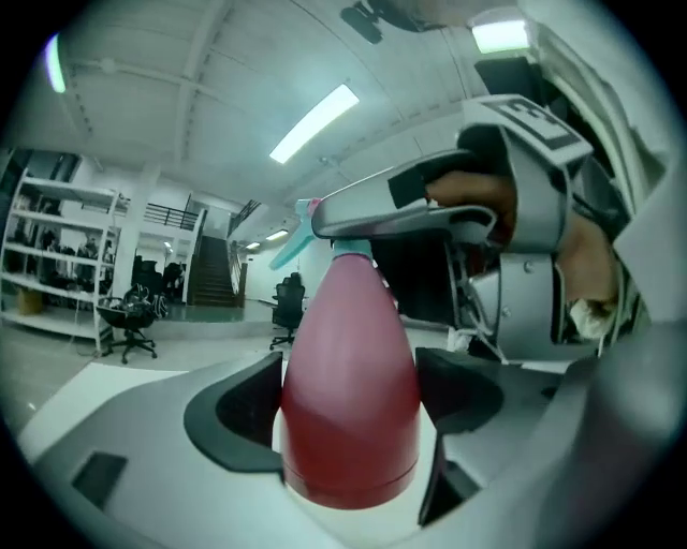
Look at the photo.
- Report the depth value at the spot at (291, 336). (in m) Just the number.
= 2.37
